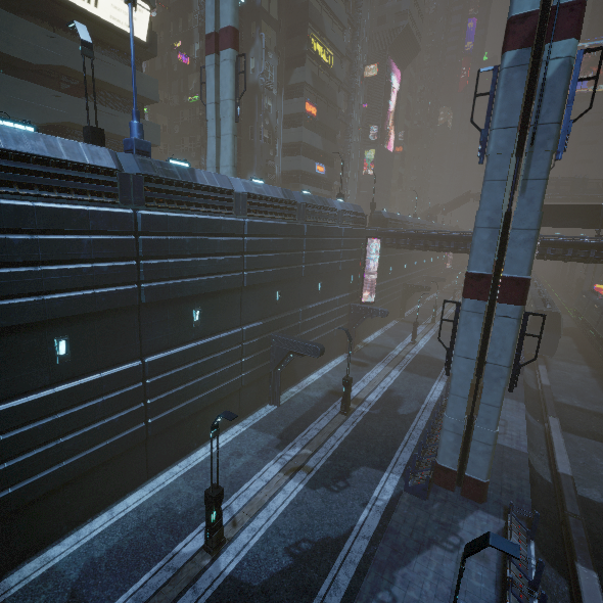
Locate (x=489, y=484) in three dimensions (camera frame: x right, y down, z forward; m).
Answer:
(9.04, 8.85, 15.88)

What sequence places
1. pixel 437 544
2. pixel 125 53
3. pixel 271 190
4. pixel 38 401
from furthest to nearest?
1. pixel 125 53
2. pixel 271 190
3. pixel 437 544
4. pixel 38 401

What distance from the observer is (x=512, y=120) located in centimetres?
1191

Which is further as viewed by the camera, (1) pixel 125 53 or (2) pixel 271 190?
(1) pixel 125 53

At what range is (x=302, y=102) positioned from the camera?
35.9 m

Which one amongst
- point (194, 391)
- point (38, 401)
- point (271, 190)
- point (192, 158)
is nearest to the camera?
point (38, 401)

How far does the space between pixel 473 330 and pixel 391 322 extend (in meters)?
30.6

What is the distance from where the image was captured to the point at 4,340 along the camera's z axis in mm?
9694

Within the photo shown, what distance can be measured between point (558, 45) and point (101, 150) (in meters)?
16.1

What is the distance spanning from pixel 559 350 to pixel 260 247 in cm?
4070

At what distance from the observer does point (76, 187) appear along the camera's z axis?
426 inches

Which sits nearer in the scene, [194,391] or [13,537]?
[13,537]

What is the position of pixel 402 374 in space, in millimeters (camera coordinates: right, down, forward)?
(8505, 6171, 27770)

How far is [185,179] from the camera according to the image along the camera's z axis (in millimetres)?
14430

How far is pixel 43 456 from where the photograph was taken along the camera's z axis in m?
10.9

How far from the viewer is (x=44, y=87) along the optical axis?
18387 millimetres

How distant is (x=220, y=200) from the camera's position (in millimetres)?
16422

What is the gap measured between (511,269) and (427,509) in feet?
35.1

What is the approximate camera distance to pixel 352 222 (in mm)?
29896

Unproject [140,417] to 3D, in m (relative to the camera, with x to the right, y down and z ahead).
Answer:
(-6.81, 4.89, 13.79)

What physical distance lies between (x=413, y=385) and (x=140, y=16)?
106ft

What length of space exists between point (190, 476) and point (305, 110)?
3624 centimetres

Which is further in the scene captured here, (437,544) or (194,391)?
(194,391)
